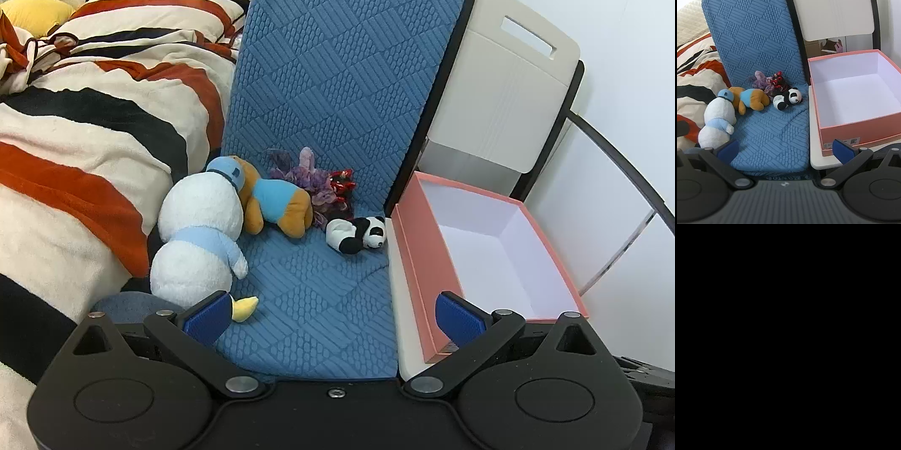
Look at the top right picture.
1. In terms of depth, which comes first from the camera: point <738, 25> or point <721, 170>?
point <721, 170>
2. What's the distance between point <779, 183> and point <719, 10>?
62.8 centimetres
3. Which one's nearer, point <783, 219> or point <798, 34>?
point <783, 219>
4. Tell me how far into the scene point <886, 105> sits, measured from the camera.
42.2 centimetres
